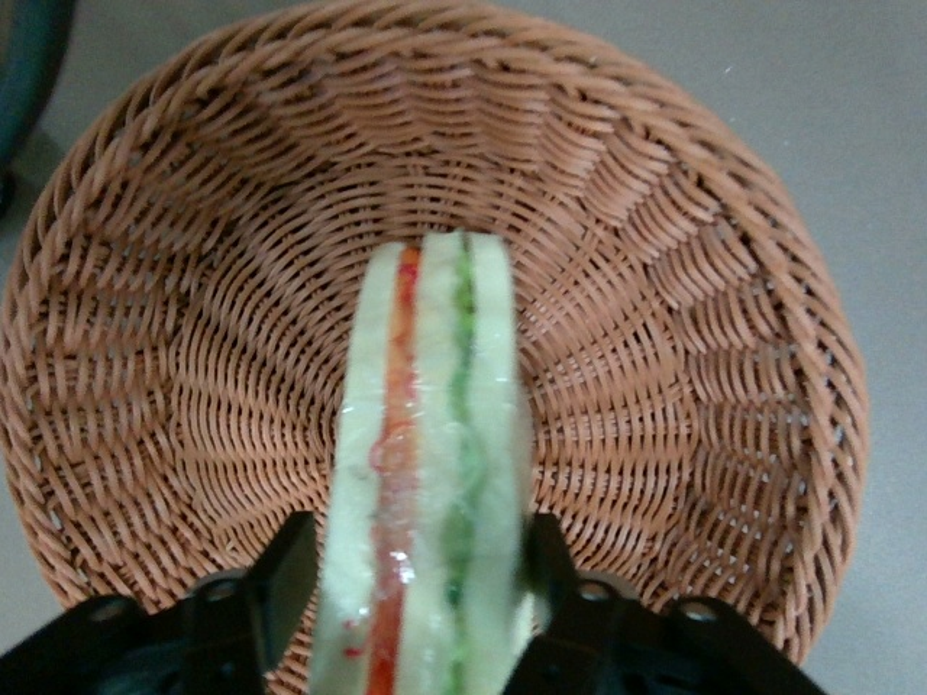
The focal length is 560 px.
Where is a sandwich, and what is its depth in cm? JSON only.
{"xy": [423, 590], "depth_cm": 13.2}
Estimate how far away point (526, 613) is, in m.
0.14
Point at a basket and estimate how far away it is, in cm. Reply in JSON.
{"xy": [204, 230], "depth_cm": 21.5}
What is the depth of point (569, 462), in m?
0.22
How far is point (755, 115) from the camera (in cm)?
19.9
